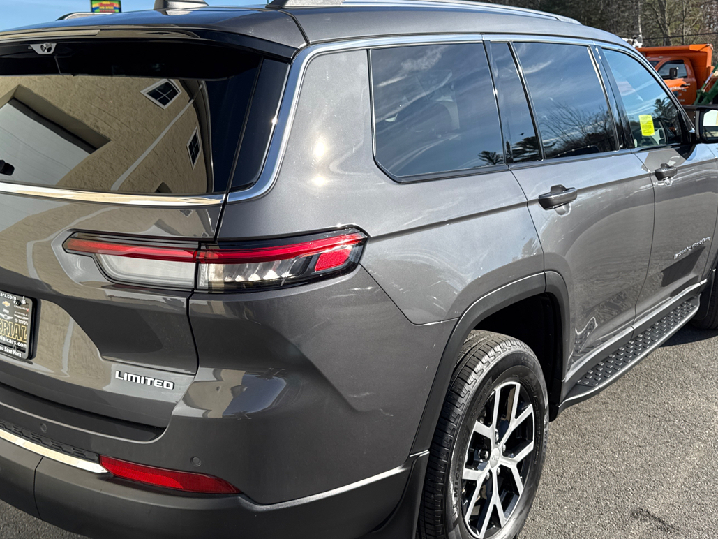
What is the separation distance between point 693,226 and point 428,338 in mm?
2526

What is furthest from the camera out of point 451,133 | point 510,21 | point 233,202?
point 510,21

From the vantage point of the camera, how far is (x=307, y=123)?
6.73ft

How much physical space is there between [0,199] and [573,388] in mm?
2350

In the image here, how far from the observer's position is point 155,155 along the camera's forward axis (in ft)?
6.46

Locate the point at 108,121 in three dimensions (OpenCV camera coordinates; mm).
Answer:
(-676, -400, 2079)

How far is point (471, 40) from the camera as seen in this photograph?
9.13 ft

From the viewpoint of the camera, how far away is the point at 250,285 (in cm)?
188

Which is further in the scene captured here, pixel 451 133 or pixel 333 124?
pixel 451 133

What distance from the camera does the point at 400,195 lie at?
2.22 metres

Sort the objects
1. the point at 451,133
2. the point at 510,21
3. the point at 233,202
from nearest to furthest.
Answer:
the point at 233,202 → the point at 451,133 → the point at 510,21

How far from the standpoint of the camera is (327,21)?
2230 mm

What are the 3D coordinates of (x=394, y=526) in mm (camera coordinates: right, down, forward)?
(104, 767, 2359)

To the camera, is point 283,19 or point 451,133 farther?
point 451,133

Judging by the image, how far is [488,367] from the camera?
2536 mm

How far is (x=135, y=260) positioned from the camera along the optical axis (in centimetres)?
192

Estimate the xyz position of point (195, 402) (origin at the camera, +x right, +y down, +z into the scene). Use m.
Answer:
(-0.41, 0.33, 1.93)

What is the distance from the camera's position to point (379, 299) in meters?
2.11

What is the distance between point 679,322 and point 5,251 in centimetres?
354

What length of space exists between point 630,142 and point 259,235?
2.40m

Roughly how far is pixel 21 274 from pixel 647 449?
2.85 m

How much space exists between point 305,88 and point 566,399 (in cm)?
182
